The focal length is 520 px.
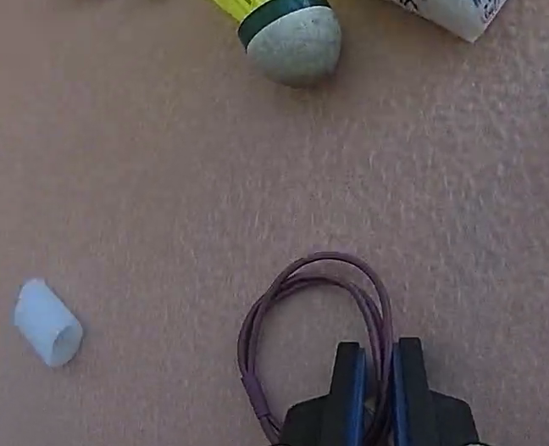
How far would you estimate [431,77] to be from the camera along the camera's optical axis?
0.434 ft

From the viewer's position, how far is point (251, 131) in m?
0.156

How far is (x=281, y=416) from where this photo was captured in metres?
0.135

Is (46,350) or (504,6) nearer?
(504,6)

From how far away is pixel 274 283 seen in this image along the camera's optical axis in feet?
0.465

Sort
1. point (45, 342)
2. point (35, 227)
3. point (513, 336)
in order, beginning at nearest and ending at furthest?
point (513, 336) < point (45, 342) < point (35, 227)

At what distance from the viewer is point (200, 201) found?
0.524 feet

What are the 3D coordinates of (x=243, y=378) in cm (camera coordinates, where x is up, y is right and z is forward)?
(-4.2, -0.9, 14.0)

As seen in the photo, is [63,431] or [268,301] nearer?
[268,301]

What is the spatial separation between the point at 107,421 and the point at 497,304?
130mm

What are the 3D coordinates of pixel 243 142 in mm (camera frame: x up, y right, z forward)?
(24, -10, 156)

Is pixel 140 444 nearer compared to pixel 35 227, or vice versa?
pixel 140 444

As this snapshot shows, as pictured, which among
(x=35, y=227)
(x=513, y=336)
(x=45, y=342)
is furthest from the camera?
(x=35, y=227)

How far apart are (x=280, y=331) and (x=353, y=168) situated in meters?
0.048

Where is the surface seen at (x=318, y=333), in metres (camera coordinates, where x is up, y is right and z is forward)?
(-0.029, 0.011, 0.134)

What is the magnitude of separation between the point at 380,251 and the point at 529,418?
0.183 feet

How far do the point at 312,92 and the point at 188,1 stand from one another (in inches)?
2.83

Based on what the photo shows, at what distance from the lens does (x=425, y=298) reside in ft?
0.402

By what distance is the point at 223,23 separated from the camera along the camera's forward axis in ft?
0.562

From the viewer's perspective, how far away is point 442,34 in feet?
0.437

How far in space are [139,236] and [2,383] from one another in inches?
3.96

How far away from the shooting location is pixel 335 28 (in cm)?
13.4

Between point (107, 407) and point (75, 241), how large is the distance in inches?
2.37
